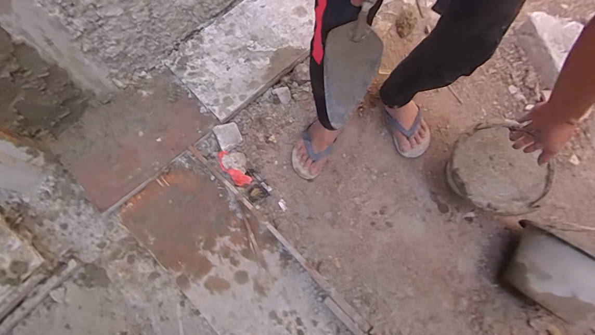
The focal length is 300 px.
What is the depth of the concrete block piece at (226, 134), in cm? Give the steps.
Edge pixels: (218, 125), (229, 150)
Actual span ≈ 8.9 cm
Span in the image = √((229 - 218)² + (150 - 125)²) = 27 px
Distance = focal length · actual span / span in the image = 300 · 8.9 / 27 = 98.9 cm
